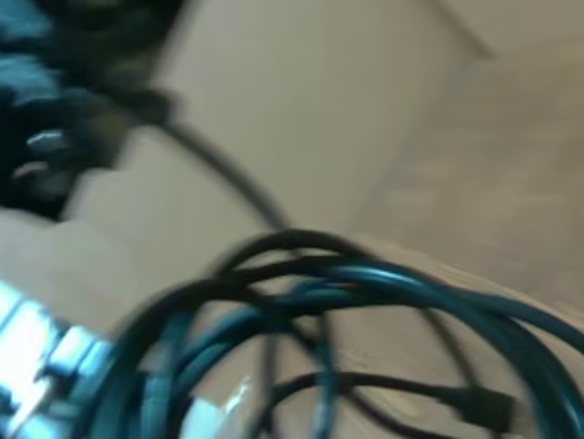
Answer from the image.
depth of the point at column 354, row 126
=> Approximately 1.095 m.
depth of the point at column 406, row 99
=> Approximately 1.112 m.
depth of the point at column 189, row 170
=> Approximately 1.037 m.
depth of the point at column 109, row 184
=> Approximately 1.013 m.
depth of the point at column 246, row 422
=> Approximately 0.992 m.
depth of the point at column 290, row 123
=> Approximately 1.069 m.
